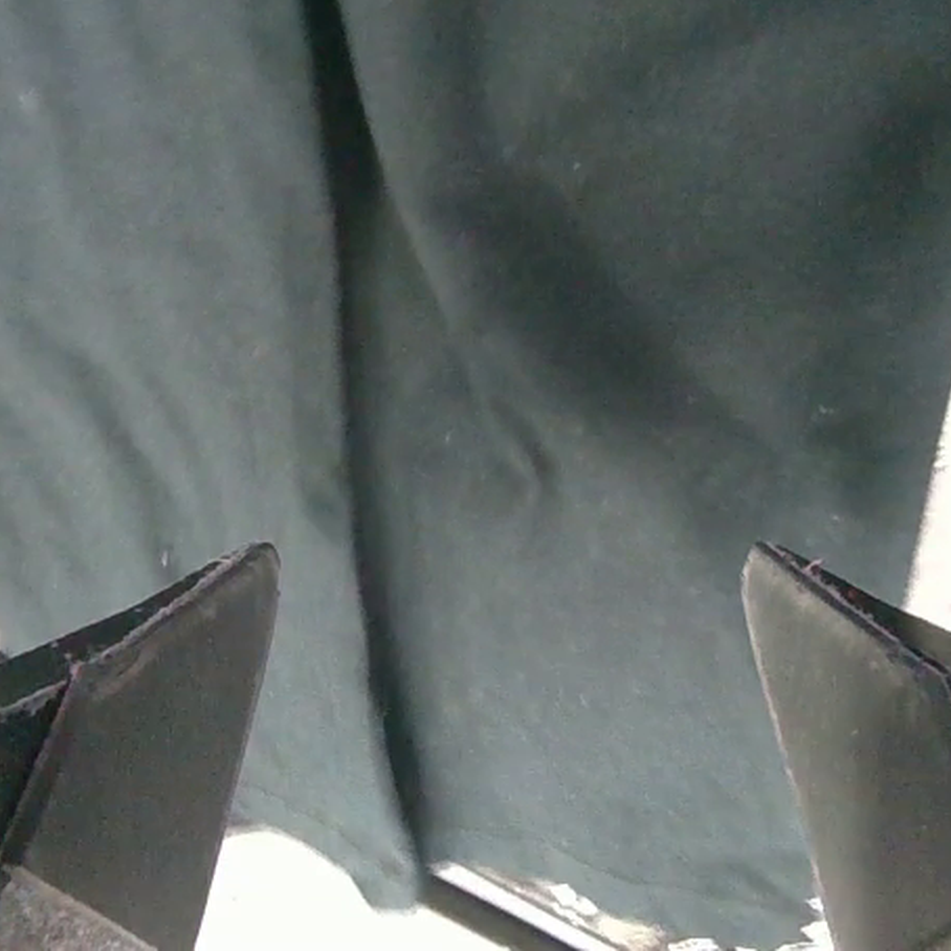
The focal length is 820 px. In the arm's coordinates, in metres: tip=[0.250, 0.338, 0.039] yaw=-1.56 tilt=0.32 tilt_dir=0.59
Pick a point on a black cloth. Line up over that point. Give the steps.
Black cloth: pixel (505, 281)
Going straight down, the gripper lands at: (533, 470)
Error right in the image: about -0.005 m
Error up in the image: about 0.043 m
Image right, in the arm's axes = (cos(yaw), sin(yaw)) = (cos(-1.56), sin(-1.56)) = (0.011, -1.000)
Image up, in the arm's axes = (-sin(yaw), cos(yaw)) = (1.000, 0.011)
Move = error right * image right + error up * image up = -0.005 * (0.011, -1.000) + 0.043 * (1.000, 0.011) = (0.043, 0.005) m
Goal = tip + move = (0.250, 0.338) + (0.043, 0.005) = (0.293, 0.343) m
Length of the move = sqrt(0.043^2 + 0.005^2) = 0.043 m
Already lined up (within 0.02 m)? 0.043 >= 0.02, so no
